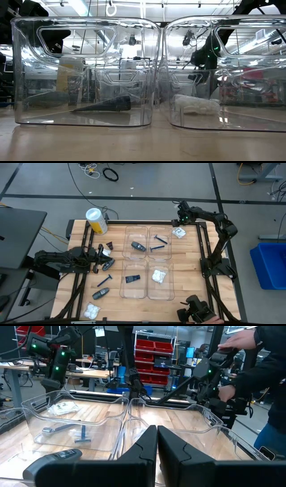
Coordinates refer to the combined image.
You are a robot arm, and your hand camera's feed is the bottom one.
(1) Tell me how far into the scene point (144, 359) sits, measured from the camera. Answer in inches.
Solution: 152.6
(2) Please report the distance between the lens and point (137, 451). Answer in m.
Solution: 0.067
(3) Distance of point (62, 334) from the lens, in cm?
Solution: 50.4
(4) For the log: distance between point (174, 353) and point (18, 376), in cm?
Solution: 336.9
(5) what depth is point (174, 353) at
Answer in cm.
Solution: 386.0
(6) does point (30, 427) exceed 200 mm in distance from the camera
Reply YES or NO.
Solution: YES
